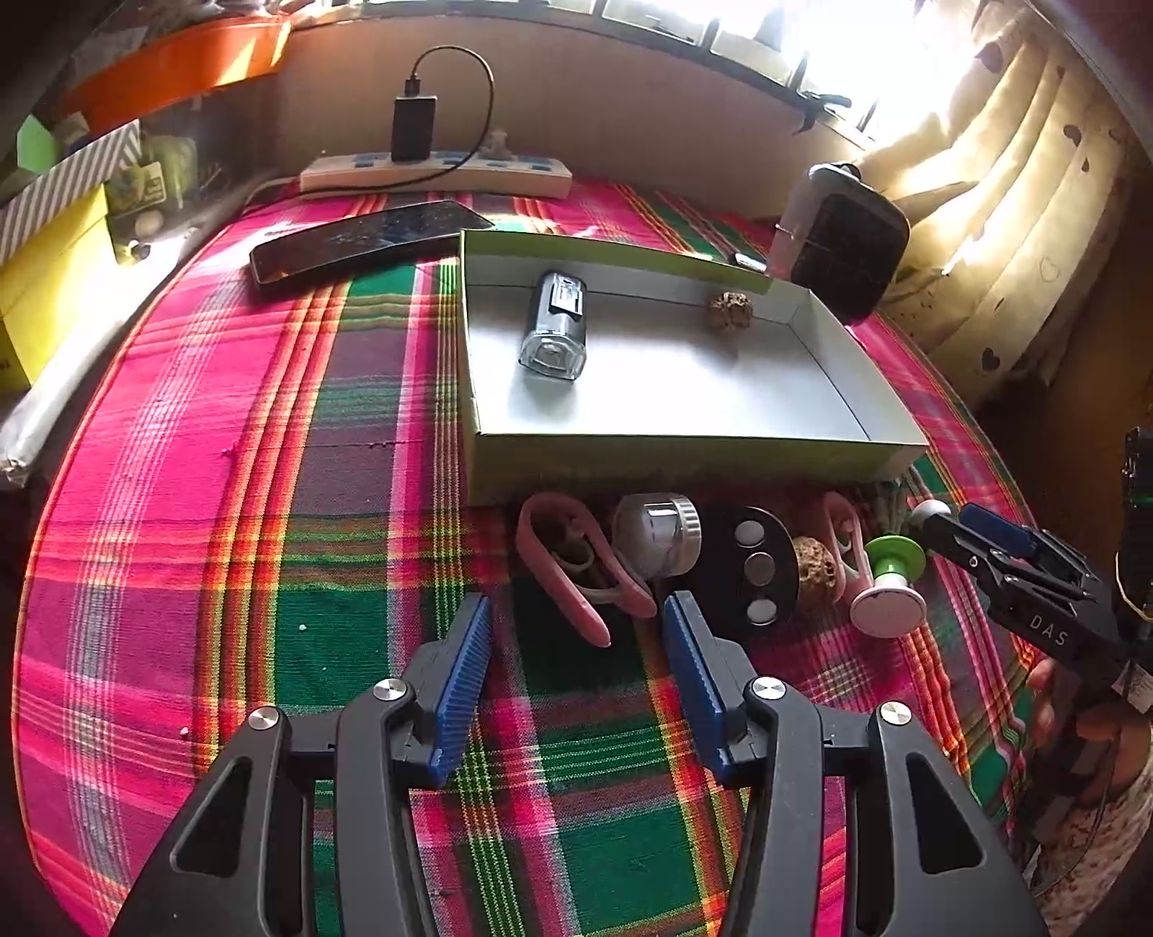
[request] Moving the shallow green-and-white box at (829, 339) toward the phone: is that a move to the left or to the right in this view?
[reply] Left
[request] For a robot that picked up the round white case at (660, 534), which way would it carry it to reach the phone, left or right in the frame?
[reply] Left
[request] Which vertical direction in the frame gets the small flashlight over to the black oval disc?
[reply] Down
[request] The power strip doesn't move. Which way, right or left, does the black oval disc need to travel in the image to reach it?
[reply] Left
[request] Keeping the small flashlight where it is, which way must the walnut be moved to reach it, right or left?
[reply] Left
[request] Would getting the black oval disc to the phone involve moving it closer to the camera or farther from the camera?
[reply] Farther
[request] The phone remains still. In the picture, must the green-and-white spool travel down or up to get to it?
[reply] Up
[request] right or left: where does the phone have to go to get to the green-and-white spool?
[reply] Right
